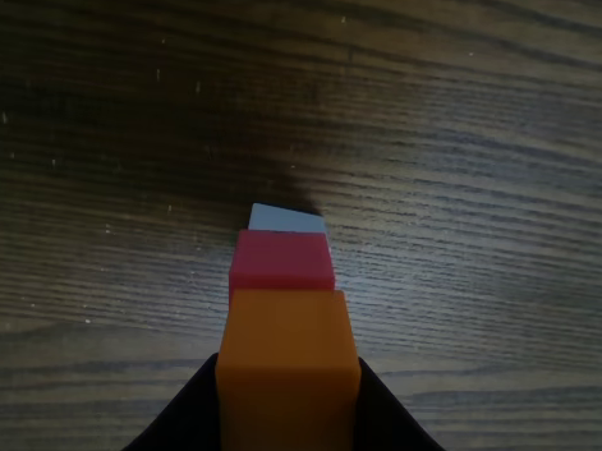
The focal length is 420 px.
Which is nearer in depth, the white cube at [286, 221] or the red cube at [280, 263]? The red cube.
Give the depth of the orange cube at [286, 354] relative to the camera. 8 centimetres.
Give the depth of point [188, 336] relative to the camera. 16 centimetres.
